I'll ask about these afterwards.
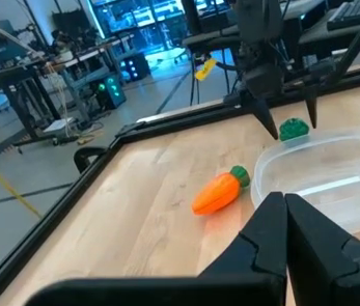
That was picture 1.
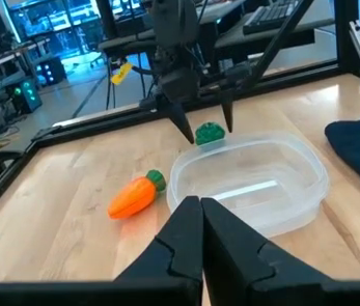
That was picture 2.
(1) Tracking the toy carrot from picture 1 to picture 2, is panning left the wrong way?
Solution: No
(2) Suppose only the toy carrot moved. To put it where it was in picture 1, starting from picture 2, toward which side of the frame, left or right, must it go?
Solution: Right
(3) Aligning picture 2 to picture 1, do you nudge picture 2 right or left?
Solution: Right
